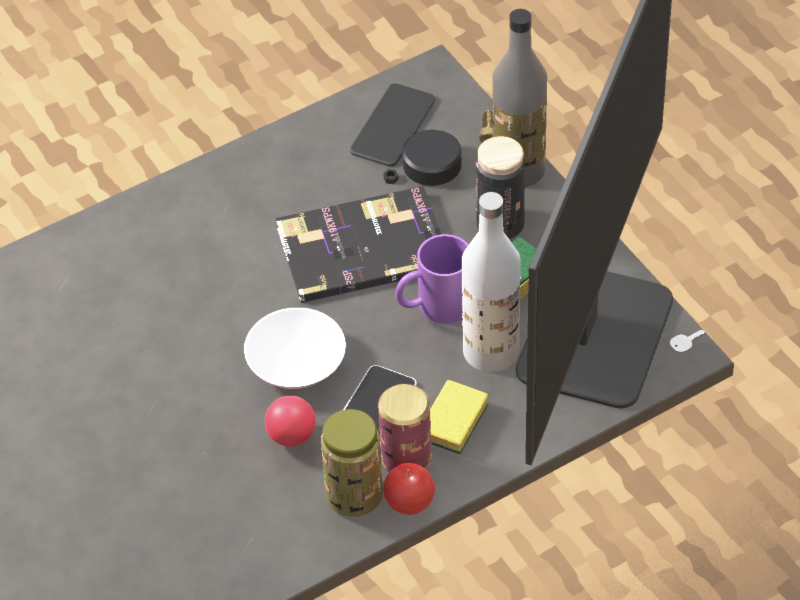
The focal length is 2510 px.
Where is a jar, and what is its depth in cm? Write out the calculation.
Position in the image: (503, 180)
Edge pixels: (476, 188), (524, 188)
Size in the image = 524 - 476 = 48 px
Actual size ≈ 6.6 cm
Depth = focal length × actual size / size in the image = 2510 × 6.6 / 48 = 345.1 cm
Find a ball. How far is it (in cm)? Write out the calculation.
Position in the image: (290, 421)
Edge pixels: (265, 421), (315, 421)
Size in the image = 315 - 265 = 50 px
Actual size ≈ 6.5 cm
Depth = focal length × actual size / size in the image = 2510 × 6.5 / 50 = 326.3 cm
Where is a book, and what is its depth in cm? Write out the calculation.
Position in the image: (356, 243)
Edge pixels: (287, 260), (438, 227)
Size in the image = √((438 - 287)² + (260 - 227)²) = 155 px
Actual size ≈ 21.8 cm
Depth = focal length × actual size / size in the image = 2510 × 21.8 / 155 = 353.0 cm
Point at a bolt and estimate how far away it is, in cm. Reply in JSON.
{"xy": [486, 126], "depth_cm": 364.2}
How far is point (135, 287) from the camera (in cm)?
349.1
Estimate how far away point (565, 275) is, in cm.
305.1
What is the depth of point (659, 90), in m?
3.40
